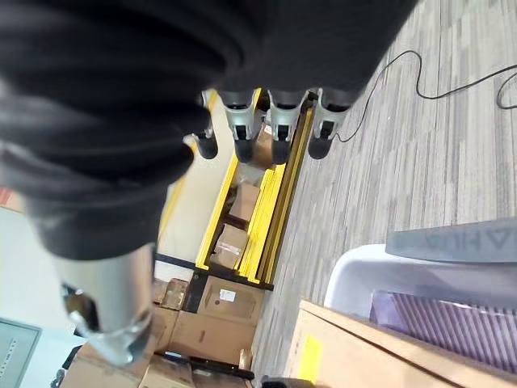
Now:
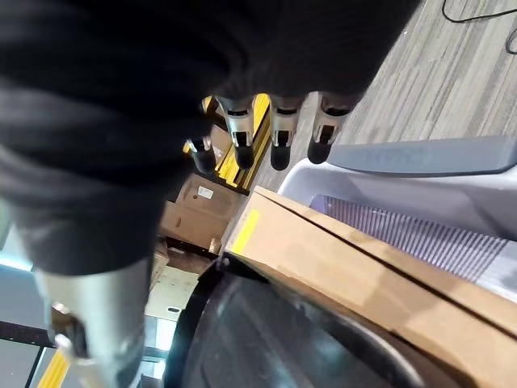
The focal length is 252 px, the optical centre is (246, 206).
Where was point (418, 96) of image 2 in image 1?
[426, 164]
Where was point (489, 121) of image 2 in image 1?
[516, 172]
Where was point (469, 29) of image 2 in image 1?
[452, 100]
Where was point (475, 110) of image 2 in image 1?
[494, 165]
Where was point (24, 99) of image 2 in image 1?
on the gripper
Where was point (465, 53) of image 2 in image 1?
[458, 120]
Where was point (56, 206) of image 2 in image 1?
on the gripper
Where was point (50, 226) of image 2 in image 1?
on the gripper
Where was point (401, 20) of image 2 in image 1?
on the gripper
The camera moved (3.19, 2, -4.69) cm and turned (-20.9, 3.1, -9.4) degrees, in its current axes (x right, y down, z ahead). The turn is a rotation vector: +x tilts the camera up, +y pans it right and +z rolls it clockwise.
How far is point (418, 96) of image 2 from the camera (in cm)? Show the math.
Same point in image 1: (426, 164)
Lens distortion: small
With the camera's turn undone = (426, 164) rotated by (20.9, -3.1, 9.4) degrees = (437, 96)
Disparity in x = 437 - 418 = 19 px
Pixels from centre = 437 - 246 = 191 px
Depth = (focal length * move right - pixels from centre * move ahead) / disparity = (252 * 3.19 - 191 * (-4.69)) / 19 = (803.88 - (-895.79)) / 19 = 1699.67 / 19 = 89.5 cm
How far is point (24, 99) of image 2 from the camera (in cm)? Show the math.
Same point in image 1: it moves with the camera, so can't triangulate
Estimated depth: about 5.8 cm
